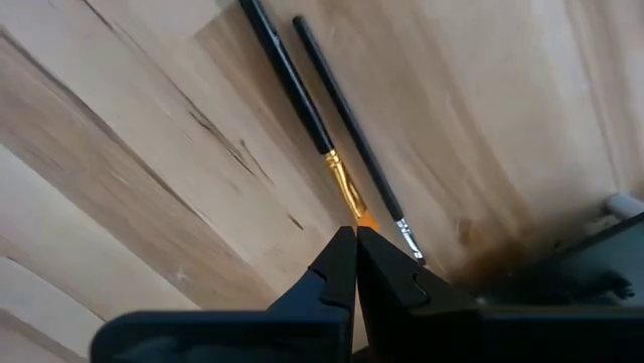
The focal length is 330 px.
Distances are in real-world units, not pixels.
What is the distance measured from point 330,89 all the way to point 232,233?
3.53 inches

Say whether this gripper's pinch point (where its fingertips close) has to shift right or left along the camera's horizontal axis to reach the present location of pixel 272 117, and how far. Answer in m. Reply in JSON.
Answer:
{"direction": "left", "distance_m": 0.036}

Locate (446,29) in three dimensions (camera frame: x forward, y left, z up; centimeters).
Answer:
(13.4, -4.9, 6.3)

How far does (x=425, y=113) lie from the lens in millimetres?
150

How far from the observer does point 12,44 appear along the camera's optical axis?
0.125m

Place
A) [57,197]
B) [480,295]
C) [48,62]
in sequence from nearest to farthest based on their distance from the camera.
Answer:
[48,62] < [57,197] < [480,295]

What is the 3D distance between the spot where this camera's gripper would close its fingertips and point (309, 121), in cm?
5.9

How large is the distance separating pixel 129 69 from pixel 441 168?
14.7 cm

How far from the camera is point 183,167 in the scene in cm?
15.3

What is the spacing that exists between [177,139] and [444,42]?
0.406 feet

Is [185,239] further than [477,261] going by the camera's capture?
No

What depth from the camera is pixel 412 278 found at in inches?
2.68

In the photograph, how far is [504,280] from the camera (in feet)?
0.587

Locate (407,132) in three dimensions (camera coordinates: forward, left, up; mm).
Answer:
(153, -37, 23)

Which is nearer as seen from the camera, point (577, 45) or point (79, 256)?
point (577, 45)

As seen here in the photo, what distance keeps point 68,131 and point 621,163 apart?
269 mm

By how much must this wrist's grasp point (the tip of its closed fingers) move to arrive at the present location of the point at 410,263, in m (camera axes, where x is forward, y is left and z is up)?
(-0.035, -0.008, 0.000)

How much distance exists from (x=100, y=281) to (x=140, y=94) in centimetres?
11.2

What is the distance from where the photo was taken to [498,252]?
19.0cm

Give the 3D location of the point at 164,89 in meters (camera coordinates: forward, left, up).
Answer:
(0.137, 0.069, 0.039)

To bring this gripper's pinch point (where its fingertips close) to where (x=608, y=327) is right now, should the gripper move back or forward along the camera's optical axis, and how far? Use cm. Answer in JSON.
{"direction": "back", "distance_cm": 7.4}

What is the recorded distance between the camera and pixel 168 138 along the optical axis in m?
0.146

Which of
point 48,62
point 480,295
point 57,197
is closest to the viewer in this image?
point 48,62

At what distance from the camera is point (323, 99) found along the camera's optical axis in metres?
0.144

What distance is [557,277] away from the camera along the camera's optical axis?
0.569 feet

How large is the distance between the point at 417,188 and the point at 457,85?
0.173ft

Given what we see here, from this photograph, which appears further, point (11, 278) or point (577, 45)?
point (11, 278)
